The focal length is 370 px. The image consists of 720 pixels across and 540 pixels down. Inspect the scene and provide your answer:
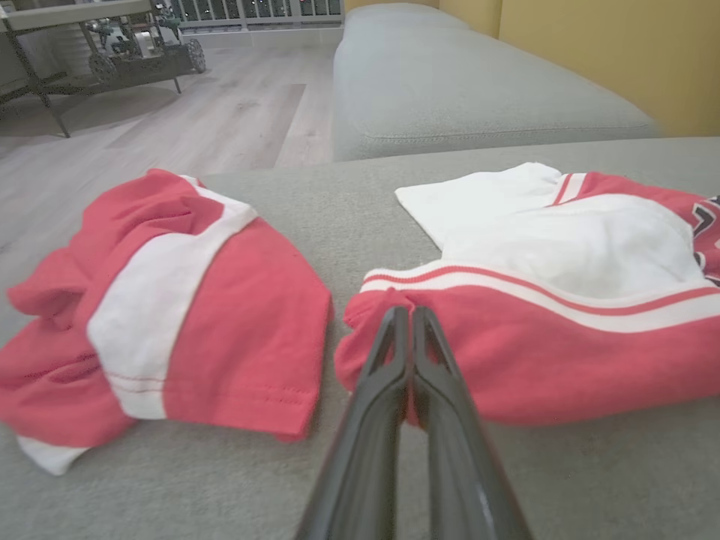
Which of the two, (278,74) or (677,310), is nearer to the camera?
(677,310)

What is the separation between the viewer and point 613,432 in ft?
0.466

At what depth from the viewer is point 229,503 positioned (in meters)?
0.145

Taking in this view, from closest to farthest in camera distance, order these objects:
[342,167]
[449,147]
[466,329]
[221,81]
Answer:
[466,329]
[342,167]
[449,147]
[221,81]

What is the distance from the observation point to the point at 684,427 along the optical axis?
13.9 centimetres

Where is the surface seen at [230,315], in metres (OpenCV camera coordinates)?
(-0.054, 0.020, 0.163)

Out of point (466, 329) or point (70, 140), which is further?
point (70, 140)

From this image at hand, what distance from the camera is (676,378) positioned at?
0.112m

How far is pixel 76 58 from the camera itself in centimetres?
269.1

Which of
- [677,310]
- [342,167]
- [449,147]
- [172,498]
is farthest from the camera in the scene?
[449,147]

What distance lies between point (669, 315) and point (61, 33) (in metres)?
3.499

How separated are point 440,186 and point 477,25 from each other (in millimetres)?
1743

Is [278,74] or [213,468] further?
[278,74]

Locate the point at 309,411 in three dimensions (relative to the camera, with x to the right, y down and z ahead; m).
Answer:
(-0.020, 0.057, 0.148)

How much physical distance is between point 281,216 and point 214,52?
3622 mm

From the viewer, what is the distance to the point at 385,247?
254 millimetres

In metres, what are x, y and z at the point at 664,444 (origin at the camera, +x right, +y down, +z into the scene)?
(0.131, 0.075, 0.136)

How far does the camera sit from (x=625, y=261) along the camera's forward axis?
0.142 m

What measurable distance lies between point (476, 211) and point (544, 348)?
0.600ft

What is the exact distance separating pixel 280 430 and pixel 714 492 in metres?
0.176

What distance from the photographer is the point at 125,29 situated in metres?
2.452

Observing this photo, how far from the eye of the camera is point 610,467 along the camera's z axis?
0.133 metres

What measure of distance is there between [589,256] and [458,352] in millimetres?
82
